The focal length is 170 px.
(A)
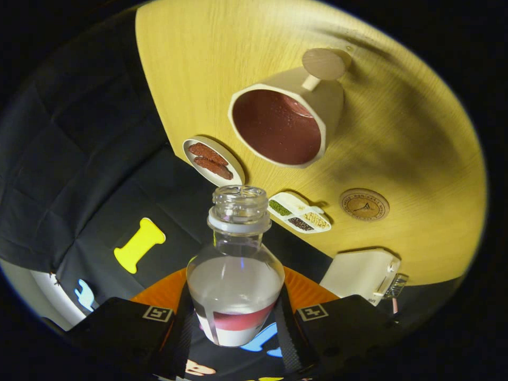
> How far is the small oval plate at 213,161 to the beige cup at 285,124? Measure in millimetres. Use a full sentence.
The beige cup at 285,124 lies at a distance from the small oval plate at 213,161 of about 321 mm.
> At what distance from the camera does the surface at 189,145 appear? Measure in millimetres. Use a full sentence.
Measured from the camera, the surface at 189,145 is 459 mm away.
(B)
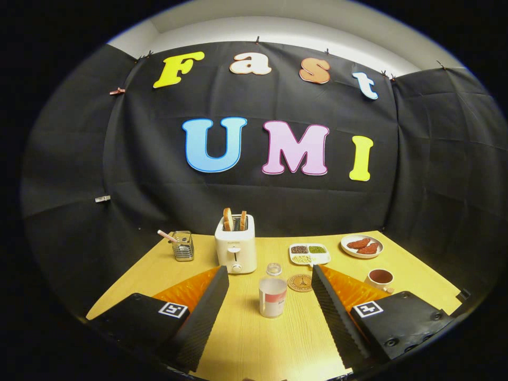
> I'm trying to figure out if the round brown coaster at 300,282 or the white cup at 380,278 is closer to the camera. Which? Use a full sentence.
Of the white cup at 380,278 and the round brown coaster at 300,282, the one nearer the lens is the white cup.
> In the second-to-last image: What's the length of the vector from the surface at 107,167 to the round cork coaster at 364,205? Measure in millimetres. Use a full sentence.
Taking depth into account, the surface at 107,167 and the round cork coaster at 364,205 are 1017 mm apart.
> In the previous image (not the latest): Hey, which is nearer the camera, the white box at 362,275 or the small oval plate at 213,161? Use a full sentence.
Between the white box at 362,275 and the small oval plate at 213,161, the one closer to the camera is the white box.
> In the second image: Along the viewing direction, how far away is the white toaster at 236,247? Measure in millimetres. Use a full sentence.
The distance between the camera and the white toaster at 236,247 comes out to 472 mm.
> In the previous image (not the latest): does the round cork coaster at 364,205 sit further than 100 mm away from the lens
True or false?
true
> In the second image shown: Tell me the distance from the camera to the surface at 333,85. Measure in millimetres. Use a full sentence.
The distance between the camera and the surface at 333,85 comes out to 770 mm.
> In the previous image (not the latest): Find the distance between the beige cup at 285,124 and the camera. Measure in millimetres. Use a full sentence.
The camera is separated from the beige cup at 285,124 by 169 mm.
